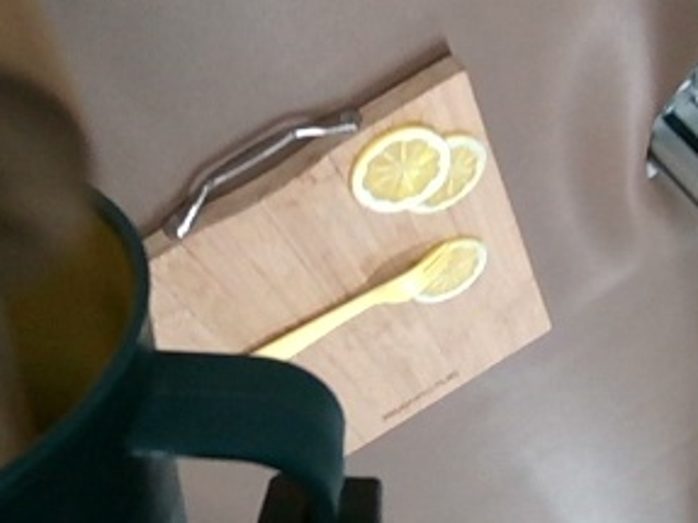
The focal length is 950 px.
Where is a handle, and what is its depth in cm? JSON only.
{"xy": [210, 405], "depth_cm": 13.2}
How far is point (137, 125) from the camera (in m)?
0.44
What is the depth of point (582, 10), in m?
0.52
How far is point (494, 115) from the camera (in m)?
0.55
